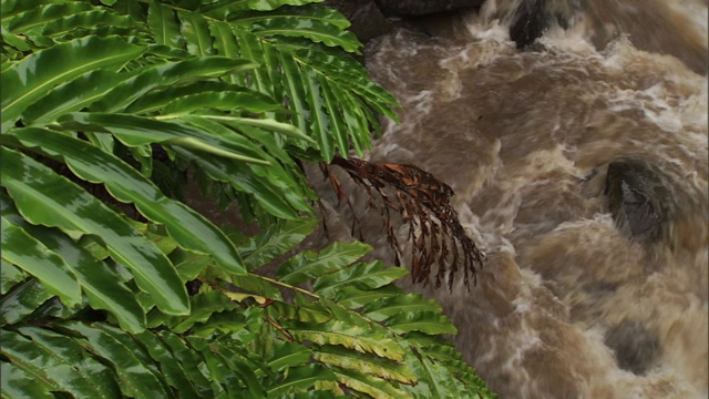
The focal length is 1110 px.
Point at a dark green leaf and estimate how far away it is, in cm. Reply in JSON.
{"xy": [139, 195], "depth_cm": 165.4}
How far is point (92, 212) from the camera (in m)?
1.643
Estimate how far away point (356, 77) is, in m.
2.423
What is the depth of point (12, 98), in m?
1.685
